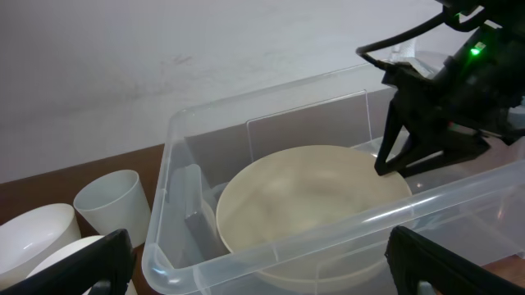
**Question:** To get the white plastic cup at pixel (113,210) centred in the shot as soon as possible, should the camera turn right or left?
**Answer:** left

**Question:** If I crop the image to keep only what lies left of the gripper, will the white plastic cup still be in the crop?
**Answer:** yes

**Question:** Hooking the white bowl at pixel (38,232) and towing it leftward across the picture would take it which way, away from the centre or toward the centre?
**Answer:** away from the centre

